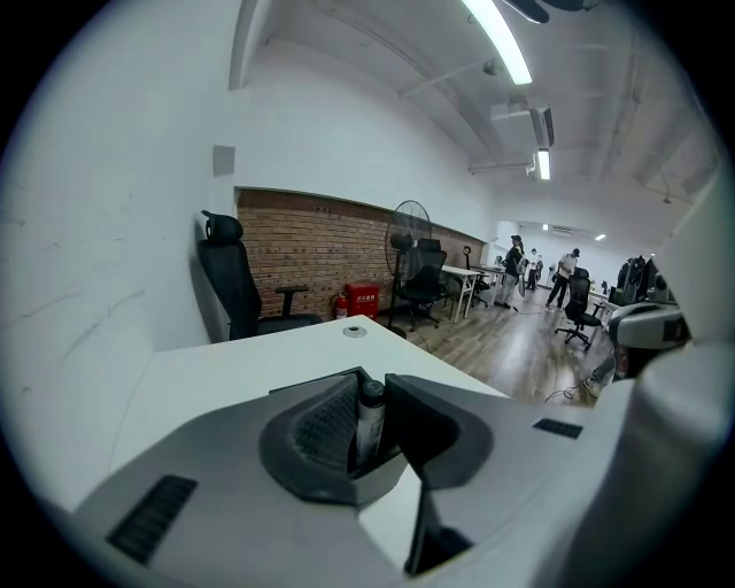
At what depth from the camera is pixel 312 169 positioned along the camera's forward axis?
125.6 cm

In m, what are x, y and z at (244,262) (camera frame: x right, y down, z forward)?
(-0.760, -0.185, 0.926)

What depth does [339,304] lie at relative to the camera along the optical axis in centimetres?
177.9

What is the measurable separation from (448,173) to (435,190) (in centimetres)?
52.4

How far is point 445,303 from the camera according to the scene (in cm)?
296.7

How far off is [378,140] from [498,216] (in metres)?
4.157

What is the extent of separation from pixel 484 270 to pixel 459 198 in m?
1.580

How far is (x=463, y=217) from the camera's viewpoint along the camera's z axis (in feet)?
9.550

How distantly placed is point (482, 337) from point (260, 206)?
2754 millimetres

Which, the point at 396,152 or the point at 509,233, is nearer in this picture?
the point at 396,152

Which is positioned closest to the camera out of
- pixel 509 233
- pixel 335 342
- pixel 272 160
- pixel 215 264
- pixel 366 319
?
pixel 335 342

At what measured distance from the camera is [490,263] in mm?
4301

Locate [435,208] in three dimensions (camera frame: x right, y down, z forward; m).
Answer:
(1.016, -1.261, 2.351)

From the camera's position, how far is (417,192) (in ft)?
6.714

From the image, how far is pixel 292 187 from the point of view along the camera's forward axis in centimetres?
121.1

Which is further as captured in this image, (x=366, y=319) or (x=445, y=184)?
(x=445, y=184)

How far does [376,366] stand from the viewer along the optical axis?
0.333 meters
